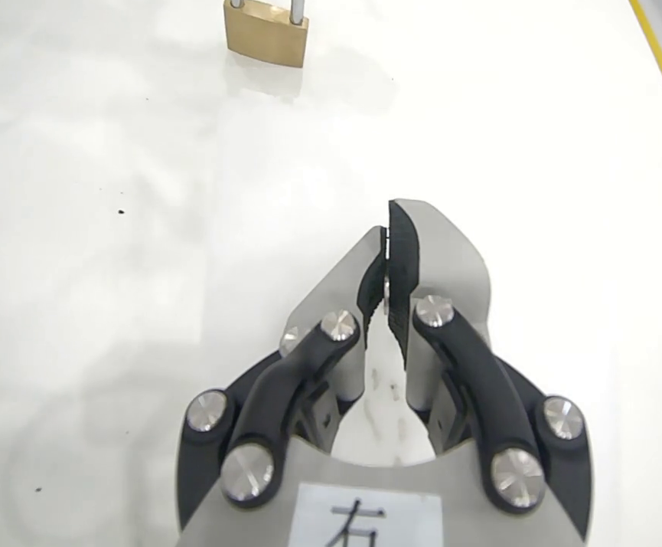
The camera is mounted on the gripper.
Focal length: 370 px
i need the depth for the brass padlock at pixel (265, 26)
The camera is separated from the brass padlock at pixel (265, 26) by 18.6 centimetres.

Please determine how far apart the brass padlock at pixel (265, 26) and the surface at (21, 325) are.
From the brass padlock at pixel (265, 26) to the surface at (21, 325) it is 18.5 centimetres.

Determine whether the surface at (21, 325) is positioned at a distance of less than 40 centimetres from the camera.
Yes

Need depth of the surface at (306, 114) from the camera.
The range from the camera to the surface at (306, 114) is 20.7 centimetres.

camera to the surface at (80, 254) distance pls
The surface at (80, 254) is at a depth of 17.3 centimetres.

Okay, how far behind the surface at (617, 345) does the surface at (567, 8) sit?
Measured from the camera, the surface at (567, 8) sits behind the surface at (617, 345) by 6.0 centimetres.

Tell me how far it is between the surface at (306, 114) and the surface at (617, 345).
The vector from the surface at (306, 114) to the surface at (617, 345) has a length of 23.7 centimetres.

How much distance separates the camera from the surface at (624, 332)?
The distance between the lens and the surface at (624, 332) is 21.6 centimetres.

